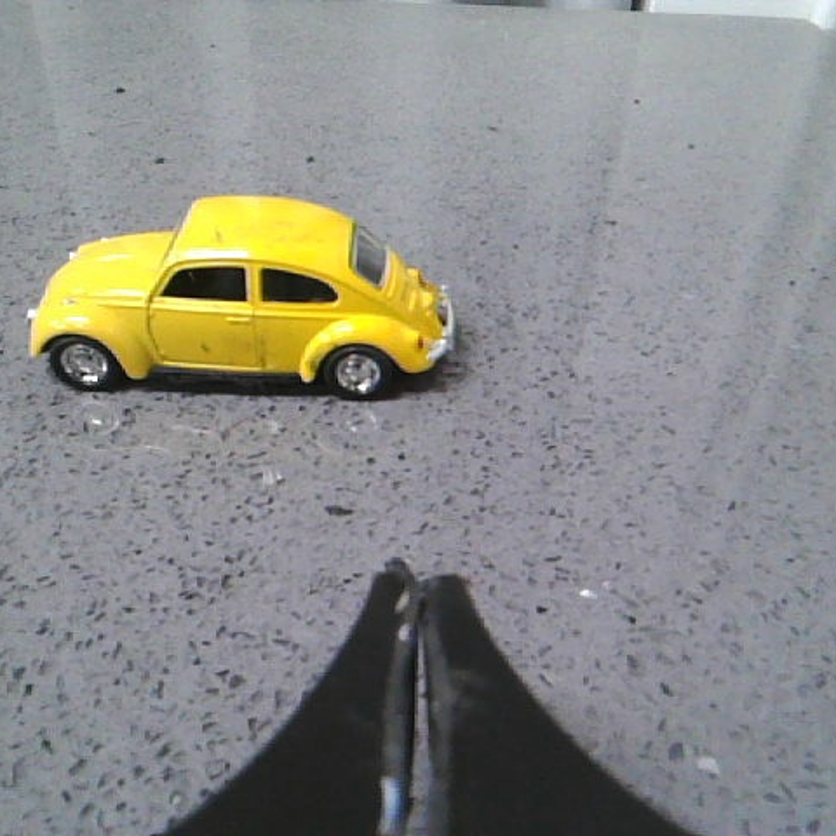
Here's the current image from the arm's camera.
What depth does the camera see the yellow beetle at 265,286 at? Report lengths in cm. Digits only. 20.9
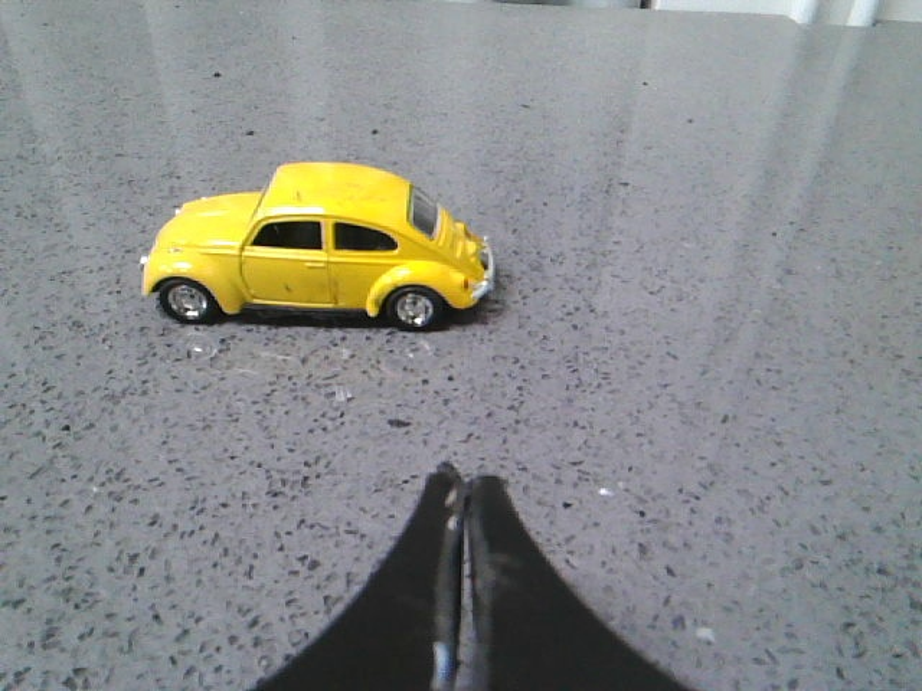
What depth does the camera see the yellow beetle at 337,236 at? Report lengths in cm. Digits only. 20.9
